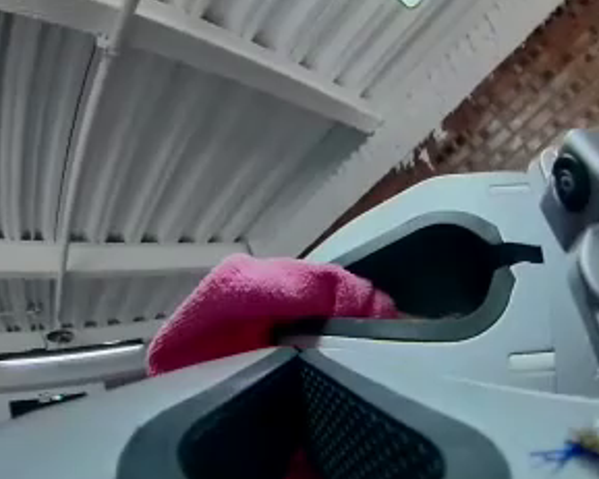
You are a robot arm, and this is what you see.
In this picture, how far from the camera is the cloth @ (260, 305)?
(A) 11 centimeters
(B) 6 centimeters
A
Give an estimate of the distance between the cloth @ (260, 305) and pixel (102, 328).
(A) 336 centimeters
(B) 611 centimeters
(C) 1110 centimeters
A
Do you think pixel (328, 65) or pixel (353, 312) is closer to the camera?
(A) pixel (353, 312)
(B) pixel (328, 65)
A
What's the camera depth reading for pixel (226, 254)?
(A) 158 centimeters
(B) 234 centimeters
B
Which of pixel (593, 328) and pixel (102, 328) is at the front, depth-wise?
(A) pixel (593, 328)
(B) pixel (102, 328)
A
Tell me if pixel (268, 245) is beyond 500 centimeters from the camera.
(A) No
(B) Yes
A
What distance separates pixel (173, 278) from the camera?
(A) 147 centimeters
(B) 253 centimeters
B
